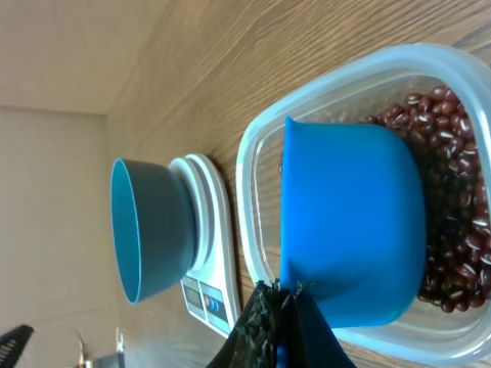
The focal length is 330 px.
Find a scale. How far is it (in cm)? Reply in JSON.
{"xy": [208, 282], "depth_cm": 39.8}
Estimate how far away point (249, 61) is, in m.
0.343
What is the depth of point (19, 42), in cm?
60.7
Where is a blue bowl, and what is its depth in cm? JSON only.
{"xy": [153, 220], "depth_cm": 32.7}
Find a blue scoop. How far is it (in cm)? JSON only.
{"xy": [353, 210], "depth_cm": 11.0}
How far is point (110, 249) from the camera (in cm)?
108.5
